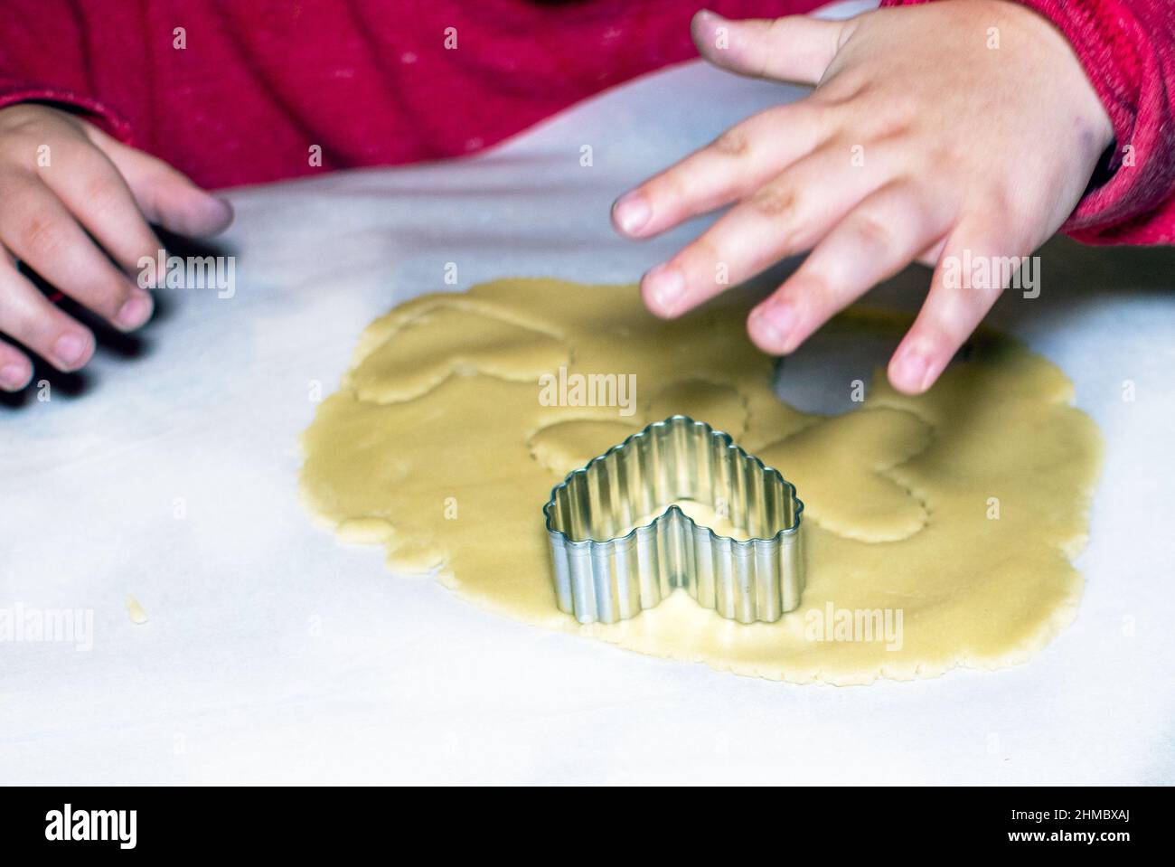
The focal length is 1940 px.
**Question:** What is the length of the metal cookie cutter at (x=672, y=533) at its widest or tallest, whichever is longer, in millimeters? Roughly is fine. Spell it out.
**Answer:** Fifty-four millimetres.

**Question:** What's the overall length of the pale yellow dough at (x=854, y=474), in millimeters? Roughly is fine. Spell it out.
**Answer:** One hundred seventy-eight millimetres.

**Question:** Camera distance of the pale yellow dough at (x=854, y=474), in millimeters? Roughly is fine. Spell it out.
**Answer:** Four hundred thirty-seven millimetres.

